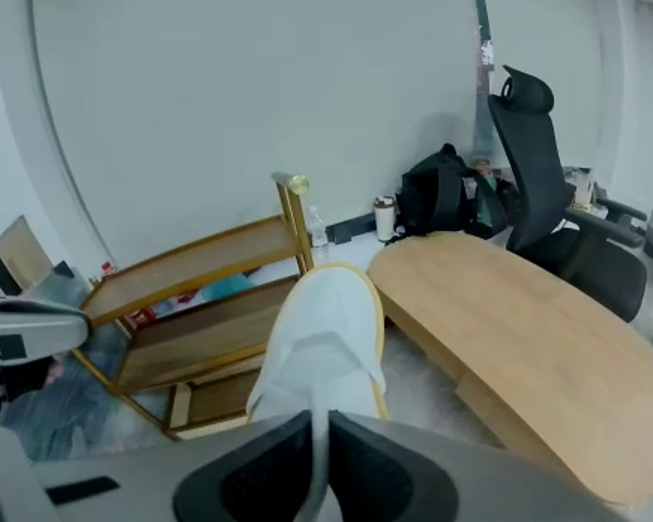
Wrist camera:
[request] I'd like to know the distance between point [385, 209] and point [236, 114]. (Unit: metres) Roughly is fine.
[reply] About 0.64 m.
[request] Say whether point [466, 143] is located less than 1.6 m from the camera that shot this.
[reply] yes
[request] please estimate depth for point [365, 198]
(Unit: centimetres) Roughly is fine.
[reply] I'd say 97 cm.
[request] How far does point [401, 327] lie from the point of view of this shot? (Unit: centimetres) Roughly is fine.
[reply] 64 cm from the camera.
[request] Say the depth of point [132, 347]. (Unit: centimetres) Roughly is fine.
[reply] I'd say 57 cm.
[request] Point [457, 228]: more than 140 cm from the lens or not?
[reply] no
